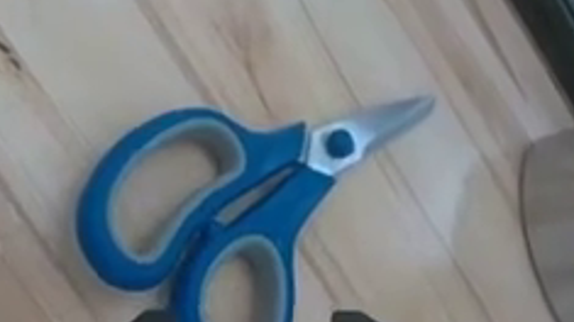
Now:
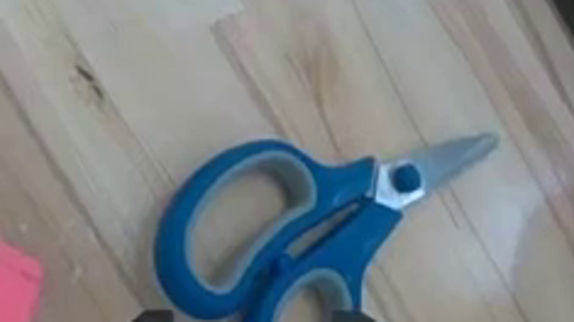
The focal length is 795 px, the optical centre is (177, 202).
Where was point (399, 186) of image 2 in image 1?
[332, 151]
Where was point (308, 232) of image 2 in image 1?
[239, 199]
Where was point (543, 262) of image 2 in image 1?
[482, 223]
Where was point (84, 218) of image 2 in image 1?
[3, 193]
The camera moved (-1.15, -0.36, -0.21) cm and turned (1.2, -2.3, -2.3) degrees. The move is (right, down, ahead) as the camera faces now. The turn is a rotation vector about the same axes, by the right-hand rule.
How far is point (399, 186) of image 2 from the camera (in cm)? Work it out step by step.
In image 1: (332, 151)
Lens distortion: small
Corrected for the turn = (332, 151) rotated by (-1.2, 2.3, 2.3) degrees = (367, 174)
Disparity in x = 367 - 399 = -32 px
Pixels from centre = 367 - 177 = 190 px
Depth = (focal length * move right - pixels from centre * move ahead) / disparity = (795 * (-1.15) - 190 * (-0.21)) / (-32) = (-914.25 - (-39.9)) / (-32) = -874.35 / (-32) = 27.3 cm
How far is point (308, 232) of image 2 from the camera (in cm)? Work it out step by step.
In image 1: (239, 199)
Lens distortion: small
Corrected for the turn = (239, 199) rotated by (-1.2, 2.3, 2.3) degrees = (271, 219)
Disparity in x = 271 - 308 = -37 px
Pixels from centre = 271 - 177 = 94 px
Depth = (focal length * move right - pixels from centre * move ahead) / disparity = (795 * (-1.15) - 94 * (-0.21)) / (-37) = (-914.25 - (-19.74)) / (-37) = -894.51 / (-37) = 24.2 cm
